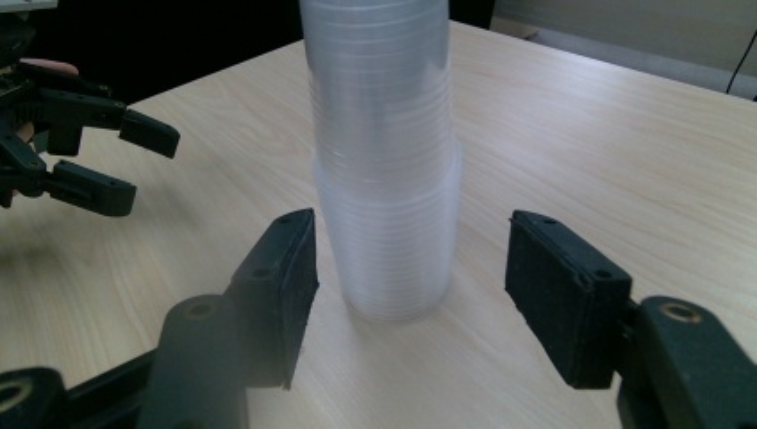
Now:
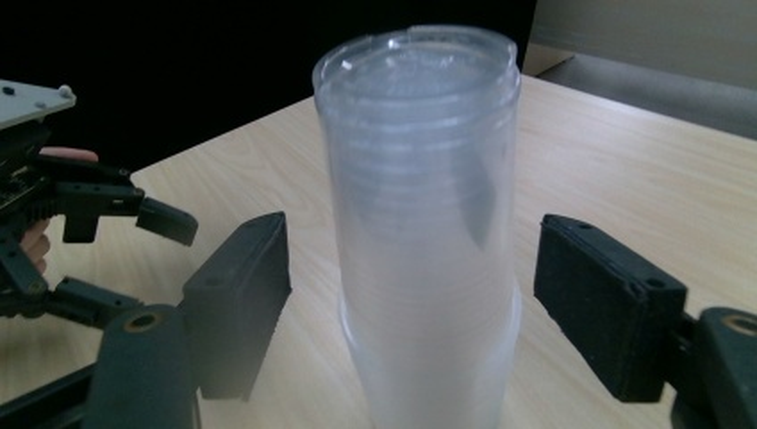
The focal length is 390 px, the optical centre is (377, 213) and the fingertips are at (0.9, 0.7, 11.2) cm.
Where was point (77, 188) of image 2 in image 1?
[62, 95]
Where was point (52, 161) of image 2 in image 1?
[34, 69]
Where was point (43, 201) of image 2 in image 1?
[30, 102]
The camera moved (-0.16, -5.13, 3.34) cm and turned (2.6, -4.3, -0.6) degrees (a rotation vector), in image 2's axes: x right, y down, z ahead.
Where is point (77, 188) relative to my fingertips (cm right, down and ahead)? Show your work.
In image 1: (62, 95)
Lens distortion: small
Corrected for the turn = (62, 95) rotated by (-2.6, 4.3, 0.6) degrees = (112, 117)
Disparity in y = 117 - 188 = -71 px
Pixels from centre = 117 - 213 = -96 px
Depth = (focal length × move down - pixels from centre × move ahead) / disparity = (390 × (-5.13) - (-96) × 3.34) / (-71) = (-2000.7 - (-320.64)) / (-71) = -1680.06 / (-71) = 23.7 cm
Right of the camera ≈ -18.5 cm
Down from the camera ≈ -1.6 cm
From the fingertips = (right, down, depth) - fingertips = (-18.5, -1.6, 23.7) - (0.9, 0.7, 11.2) = (-19.4, -2.3, 12.5) cm
If I closed now, would that point be between the fingertips? no
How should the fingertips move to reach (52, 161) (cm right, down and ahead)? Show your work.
In image 1: (34, 69)
Lens distortion: small
Corrected for the turn = (34, 69) rotated by (-2.6, 4.3, 0.6) degrees = (89, 93)
Disparity in y = 93 - 161 = -68 px
Pixels from centre = 93 - 213 = -120 px
Depth = (focal length × move down - pixels from centre × move ahead) / disparity = (390 × (-5.13) - (-120) × 3.34) / (-68) = (-2000.7 - (-400.8)) / (-68) = -1599.9 / (-68) = 23.5 cm
Right of the camera ≈ -19.8 cm
Down from the camera ≈ -3.2 cm
From the fingertips = (right, down, depth) - fingertips = (-19.8, -3.2, 23.5) - (0.9, 0.7, 11.2) = (-20.7, -3.9, 12.3) cm
If I closed now, would that point be between the fingertips? no
